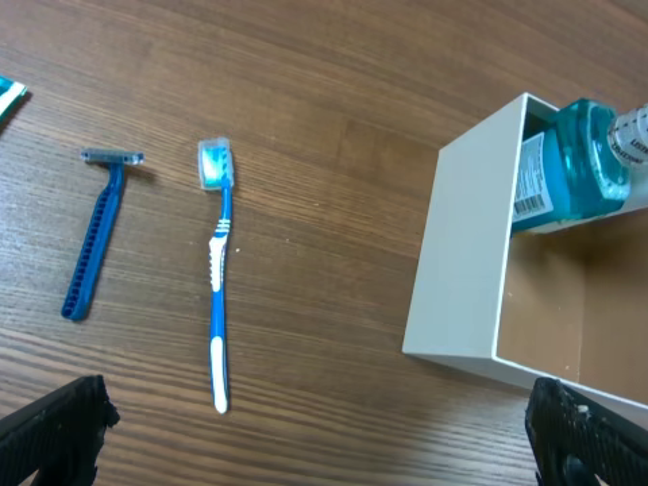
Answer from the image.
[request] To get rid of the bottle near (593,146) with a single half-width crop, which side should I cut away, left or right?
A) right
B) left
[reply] A
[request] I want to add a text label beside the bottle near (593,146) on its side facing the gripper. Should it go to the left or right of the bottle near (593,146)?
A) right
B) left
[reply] B
